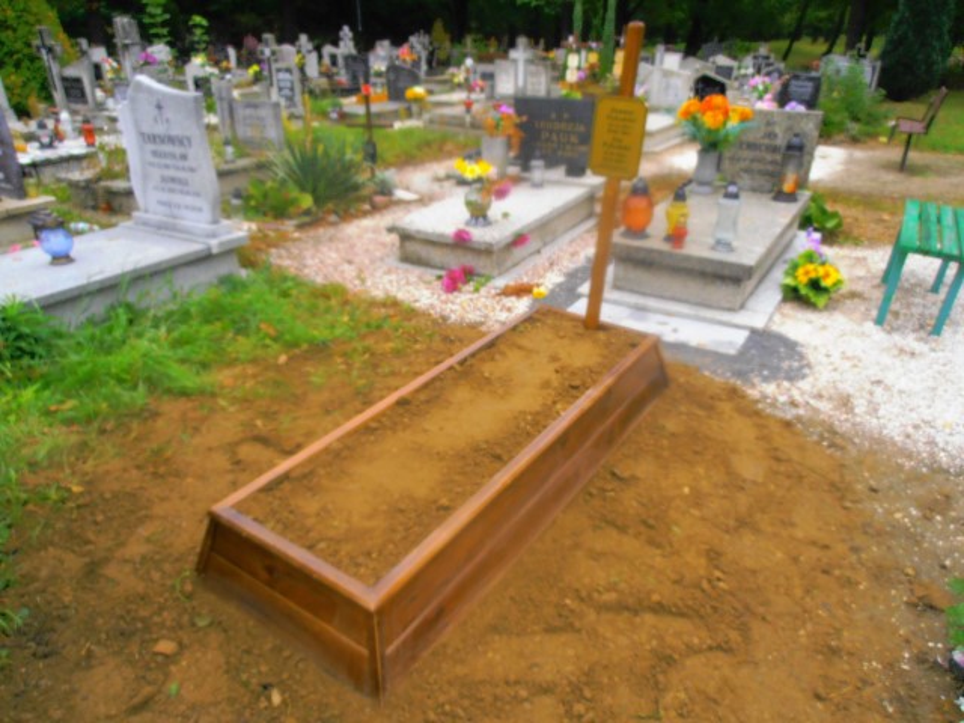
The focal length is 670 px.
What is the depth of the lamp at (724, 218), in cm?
381.2
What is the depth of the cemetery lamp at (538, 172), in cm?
552.6
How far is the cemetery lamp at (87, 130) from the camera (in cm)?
712.8
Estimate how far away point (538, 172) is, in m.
5.47
